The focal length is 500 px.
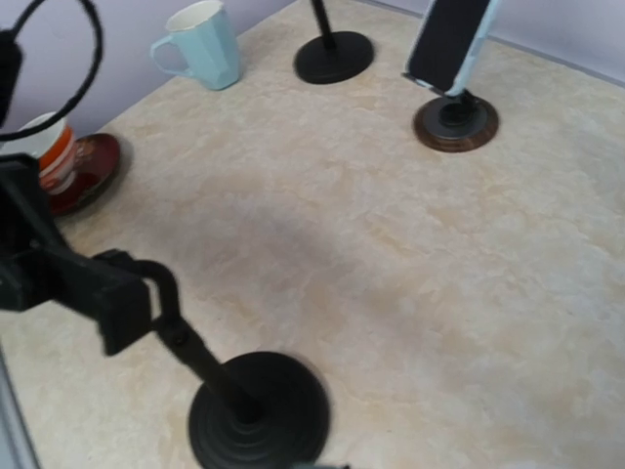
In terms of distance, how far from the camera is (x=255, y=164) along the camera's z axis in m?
0.570

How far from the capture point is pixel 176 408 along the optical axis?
39.8 centimetres

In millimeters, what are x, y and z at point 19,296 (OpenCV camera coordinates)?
(-125, 27, 198)

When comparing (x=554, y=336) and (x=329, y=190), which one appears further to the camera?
(x=329, y=190)

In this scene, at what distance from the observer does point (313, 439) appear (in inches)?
13.55

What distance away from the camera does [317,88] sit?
2.083ft

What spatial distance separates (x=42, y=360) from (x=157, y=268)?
1.063ft

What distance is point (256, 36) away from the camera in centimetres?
78.3

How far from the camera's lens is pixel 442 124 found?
0.514m

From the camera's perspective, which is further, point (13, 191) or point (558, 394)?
point (558, 394)

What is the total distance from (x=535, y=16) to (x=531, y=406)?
475 millimetres

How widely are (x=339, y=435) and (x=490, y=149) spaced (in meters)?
0.316

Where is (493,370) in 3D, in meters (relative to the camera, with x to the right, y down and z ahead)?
(0.137, 0.100, 0.348)

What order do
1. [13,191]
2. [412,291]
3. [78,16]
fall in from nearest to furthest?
[13,191], [412,291], [78,16]

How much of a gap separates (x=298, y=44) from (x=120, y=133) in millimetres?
297

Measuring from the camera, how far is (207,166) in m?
0.593

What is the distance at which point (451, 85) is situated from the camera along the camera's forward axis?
44.3 centimetres

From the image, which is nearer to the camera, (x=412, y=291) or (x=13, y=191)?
(x=13, y=191)

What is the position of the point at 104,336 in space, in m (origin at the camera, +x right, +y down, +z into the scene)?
(-0.079, 0.039, 0.183)

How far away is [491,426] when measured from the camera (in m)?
0.323

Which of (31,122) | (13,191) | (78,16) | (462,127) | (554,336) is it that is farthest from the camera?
(78,16)

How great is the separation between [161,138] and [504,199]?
0.452 m

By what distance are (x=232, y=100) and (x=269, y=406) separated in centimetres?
44.8
